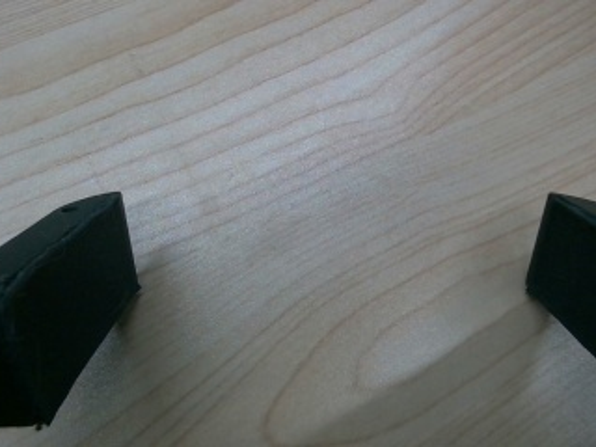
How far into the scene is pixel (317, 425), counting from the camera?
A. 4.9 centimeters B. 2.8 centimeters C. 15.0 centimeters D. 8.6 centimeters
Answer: D
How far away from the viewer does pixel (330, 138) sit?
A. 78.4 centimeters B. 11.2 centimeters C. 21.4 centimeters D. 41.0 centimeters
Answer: B
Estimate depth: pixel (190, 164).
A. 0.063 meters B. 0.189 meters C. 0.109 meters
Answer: C
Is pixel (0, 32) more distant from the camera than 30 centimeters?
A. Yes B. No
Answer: B
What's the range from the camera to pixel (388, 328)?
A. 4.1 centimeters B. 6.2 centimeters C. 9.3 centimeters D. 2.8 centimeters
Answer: C
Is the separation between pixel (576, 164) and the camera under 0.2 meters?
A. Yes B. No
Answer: A
